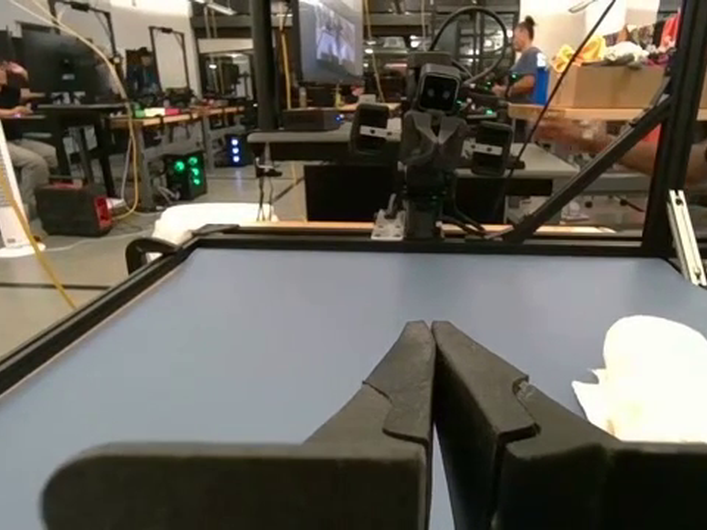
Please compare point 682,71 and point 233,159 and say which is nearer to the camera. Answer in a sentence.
The closer one is point 682,71.
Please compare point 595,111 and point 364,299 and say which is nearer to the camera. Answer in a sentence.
The closer one is point 364,299.
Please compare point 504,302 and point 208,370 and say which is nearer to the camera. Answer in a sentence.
The closer one is point 208,370.
